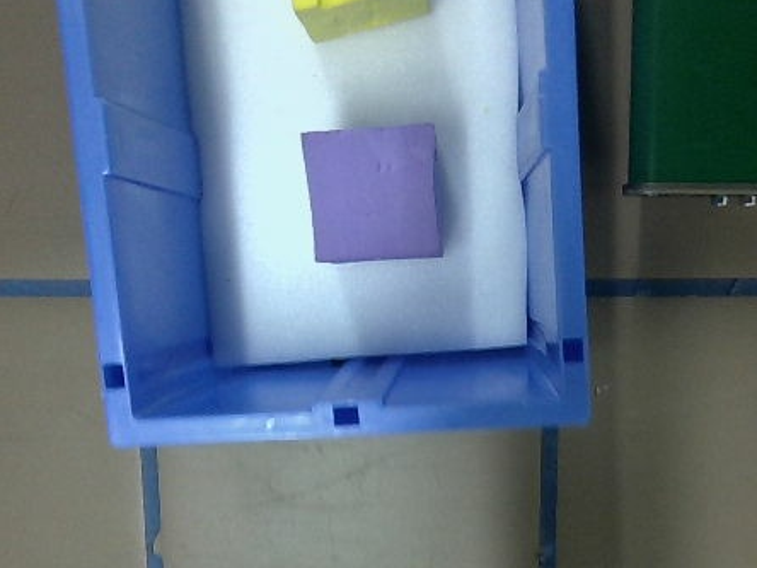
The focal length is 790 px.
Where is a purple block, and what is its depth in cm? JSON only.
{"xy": [377, 191], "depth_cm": 31.9}
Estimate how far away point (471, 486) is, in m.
0.40
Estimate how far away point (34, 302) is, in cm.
39.2
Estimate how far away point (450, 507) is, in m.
0.40
